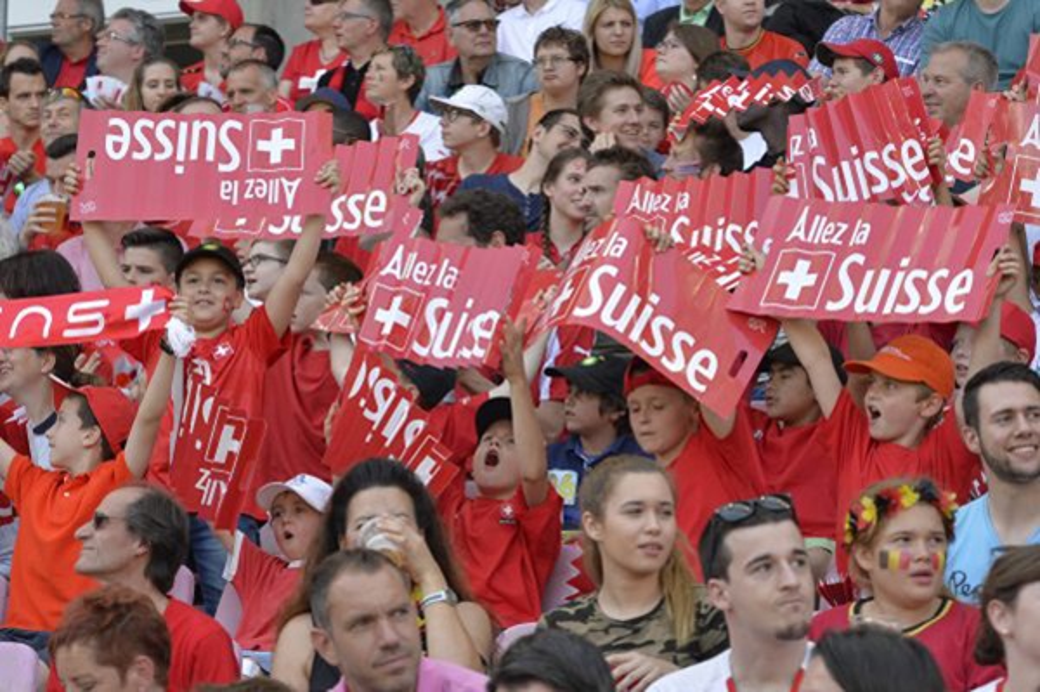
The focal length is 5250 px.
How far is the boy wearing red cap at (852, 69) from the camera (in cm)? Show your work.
Edges: (825, 87), (898, 69)
Real size ≈ 32.6 cm
Size in pixels = √((898 − 825)² + (87 − 69)²) = 75 px
Depth = focal length × real size / size in pixels = 5250 × 32.6 / 75 = 2282.0 cm
